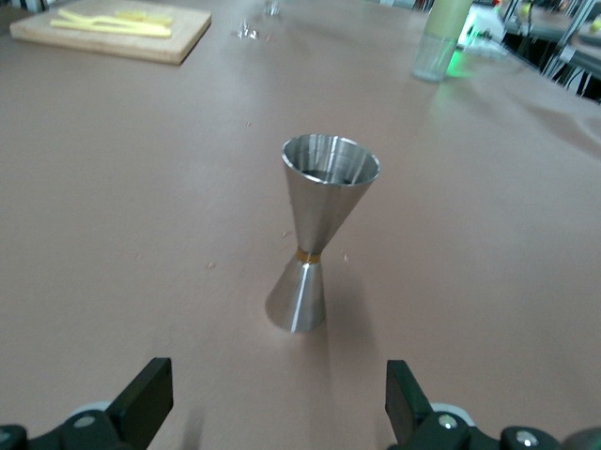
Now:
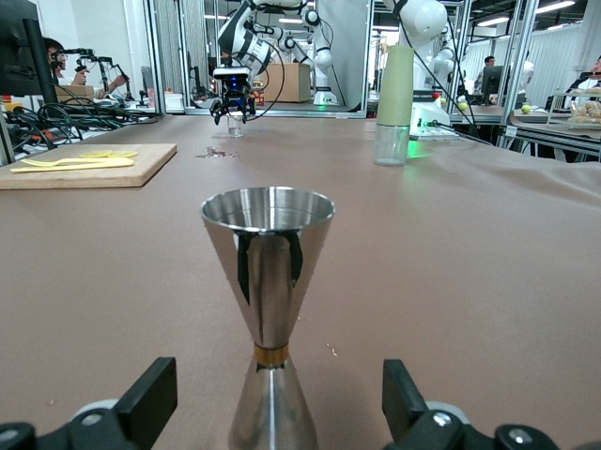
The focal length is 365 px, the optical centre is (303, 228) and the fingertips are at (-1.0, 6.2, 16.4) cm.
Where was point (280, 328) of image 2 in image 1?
[319, 242]
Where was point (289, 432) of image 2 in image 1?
[309, 308]
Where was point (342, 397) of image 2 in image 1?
[347, 291]
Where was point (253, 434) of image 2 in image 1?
[284, 304]
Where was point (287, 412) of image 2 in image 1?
[311, 295]
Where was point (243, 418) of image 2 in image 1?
[280, 293]
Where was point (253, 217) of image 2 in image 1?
[316, 157]
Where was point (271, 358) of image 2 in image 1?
[308, 259]
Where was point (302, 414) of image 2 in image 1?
[320, 299]
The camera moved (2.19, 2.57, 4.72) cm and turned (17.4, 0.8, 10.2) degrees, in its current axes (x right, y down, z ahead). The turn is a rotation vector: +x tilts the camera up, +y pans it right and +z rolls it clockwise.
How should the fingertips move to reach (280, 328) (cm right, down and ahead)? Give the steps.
Same point in image 1: (319, 242)
Lens distortion: small
Without the rotation = (319, 242) rotated by (-17.4, -0.8, -10.2) degrees = (327, 354)
Parallax in x = 327 - 280 = 47 px
Pixels from centre = 327 - 303 = 24 px
Depth = (focal length * move right - pixels from centre * move ahead) / parallax = (365 * 2.19 - 24 * 4.72) / 47 = (799.35 - 113.28) / 47 = 686.07 / 47 = 14.6 cm
Right of the camera = (x - centre x) * depth / focal length = (280 - 303) * 14.6 / 365 = -0.9 cm
Down from the camera = (y - centre y) * depth / focal length = (328 - 228) * 14.6 / 365 = 4.0 cm
Offset = (right, down, depth) - fingertips = (-0.9, 4.0, 14.6) - (-1.0, 6.2, 16.4) = (0.1, -2.2, -1.8) cm
Between the fingers? no
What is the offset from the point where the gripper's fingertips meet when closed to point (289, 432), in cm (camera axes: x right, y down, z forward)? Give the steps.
Same point in image 1: (309, 308)
Lens distortion: small
Without the rotation = (309, 308) rotated by (-17.4, -0.8, -10.2) degrees = (331, 434)
Parallax in x = 331 - 289 = 42 px
Pixels from centre = 331 - 303 = 28 px
Depth = (focal length * move right - pixels from centre * move ahead) / parallax = (365 * 2.19 - 28 * 4.72) / 42 = (799.35 - 132.16) / 42 = 667.19 / 42 = 15.9 cm
Right of the camera = (x - centre x) * depth / focal length = (289 - 303) * 15.9 / 365 = -0.6 cm
Down from the camera = (y - centre y) * depth / focal length = (432 - 228) * 15.9 / 365 = 8.9 cm
Offset = (right, down, depth) - fingertips = (-0.6, 8.9, 15.9) - (-1.0, 6.2, 16.4) = (0.4, 2.7, -0.5) cm
Between the fingers? no
